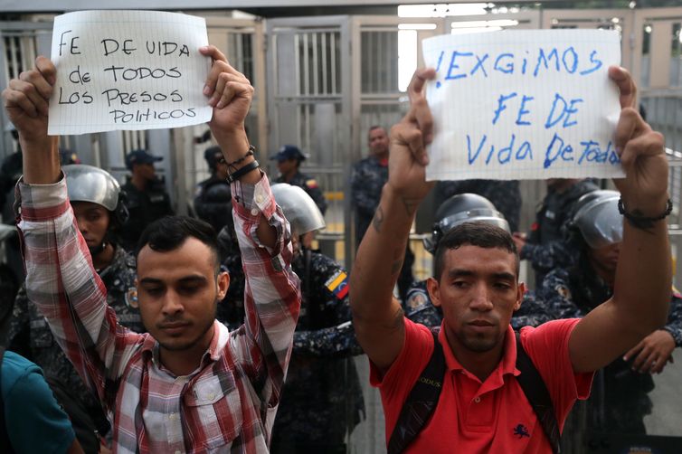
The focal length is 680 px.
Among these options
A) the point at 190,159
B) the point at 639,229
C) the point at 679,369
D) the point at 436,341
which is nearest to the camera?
the point at 639,229

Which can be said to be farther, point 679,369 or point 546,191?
point 546,191

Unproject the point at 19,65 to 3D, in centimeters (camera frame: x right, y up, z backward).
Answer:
(-323, 162, -682)

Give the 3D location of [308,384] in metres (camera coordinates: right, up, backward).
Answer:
(-0.15, -0.73, -3.15)

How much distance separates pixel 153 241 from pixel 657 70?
17.5 feet

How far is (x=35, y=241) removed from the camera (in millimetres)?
1856

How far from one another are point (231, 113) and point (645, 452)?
8.15 ft

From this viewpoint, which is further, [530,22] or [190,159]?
[190,159]

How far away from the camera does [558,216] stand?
543cm

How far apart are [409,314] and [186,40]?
1.77 metres

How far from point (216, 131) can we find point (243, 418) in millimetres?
807

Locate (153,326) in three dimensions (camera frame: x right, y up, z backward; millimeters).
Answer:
(-534, -282, -1929)

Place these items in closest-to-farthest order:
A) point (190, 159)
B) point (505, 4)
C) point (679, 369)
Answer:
1. point (679, 369)
2. point (505, 4)
3. point (190, 159)

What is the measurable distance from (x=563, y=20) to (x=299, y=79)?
8.03 ft

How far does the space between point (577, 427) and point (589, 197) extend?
5.25 feet

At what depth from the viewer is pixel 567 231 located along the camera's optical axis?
157 inches

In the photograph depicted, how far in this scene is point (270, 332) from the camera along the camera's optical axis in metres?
1.92

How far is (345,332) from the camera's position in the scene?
3.04m

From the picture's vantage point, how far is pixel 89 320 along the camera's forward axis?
6.41 feet

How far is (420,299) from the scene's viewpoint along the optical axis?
3.28 meters

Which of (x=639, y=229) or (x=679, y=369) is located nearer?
(x=639, y=229)

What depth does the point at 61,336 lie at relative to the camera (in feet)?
6.46

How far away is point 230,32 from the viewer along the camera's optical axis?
253 inches
